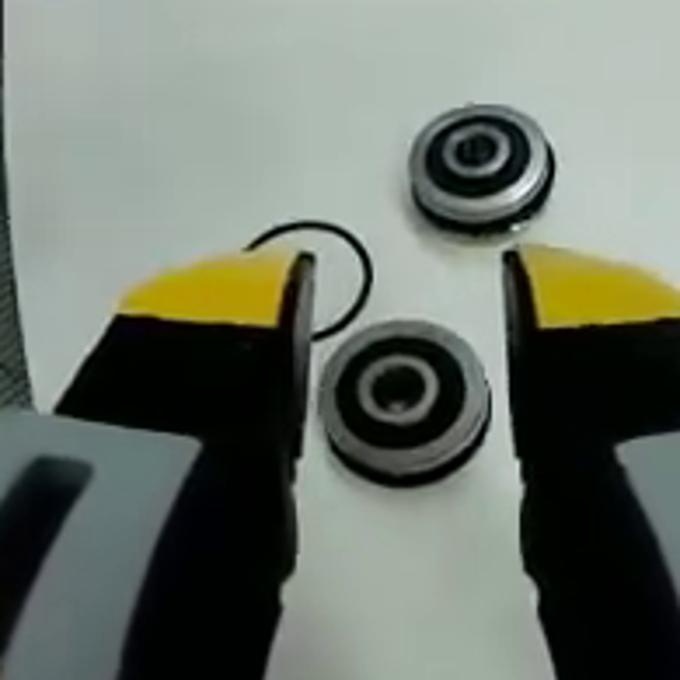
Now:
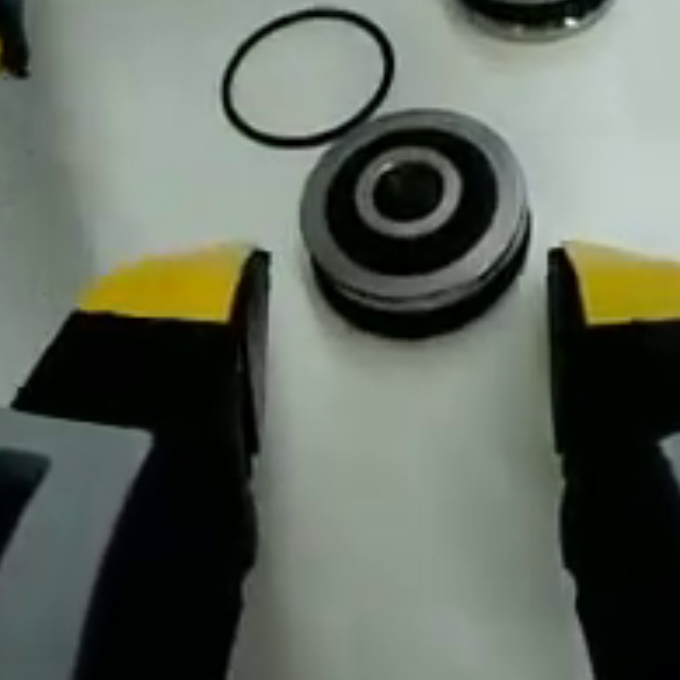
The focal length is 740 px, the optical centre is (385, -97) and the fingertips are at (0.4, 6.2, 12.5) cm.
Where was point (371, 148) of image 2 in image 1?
[364, 355]
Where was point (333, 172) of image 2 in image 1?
[337, 372]
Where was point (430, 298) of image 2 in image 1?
[420, 463]
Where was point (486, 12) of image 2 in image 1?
[444, 226]
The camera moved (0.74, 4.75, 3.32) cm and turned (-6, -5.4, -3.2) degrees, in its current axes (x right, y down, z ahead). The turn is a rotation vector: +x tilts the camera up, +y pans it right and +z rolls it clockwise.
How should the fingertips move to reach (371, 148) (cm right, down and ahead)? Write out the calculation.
Match in image 1: (364, 355)
Lens distortion: too large to triangulate
Depth by eye: about 13.5 cm
Right of the camera = (x - centre x) * depth / focal length = (371 - 385) * 13.5 / 740 = -0.3 cm
Down from the camera = (y - centre y) * depth / focal length = (148 - (-97)) * 13.5 / 740 = 4.5 cm
Offset = (right, down, depth) - fingertips = (-0.3, 4.5, 13.5) - (0.4, 6.2, 12.5) = (-0.7, -1.7, 1.0) cm
Between the fingers? maybe
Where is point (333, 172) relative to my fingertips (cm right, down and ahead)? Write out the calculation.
Match in image 1: (337, 372)
Lens distortion: too large to triangulate
Depth by eye: about 13.3 cm
Right of the camera: about -1.0 cm
Down from the camera: about 5.1 cm
Offset = (right, down, depth) - fingertips = (-1.0, 5.1, 13.3) - (0.4, 6.2, 12.5) = (-1.4, -1.1, 0.8) cm
Between the fingers? maybe
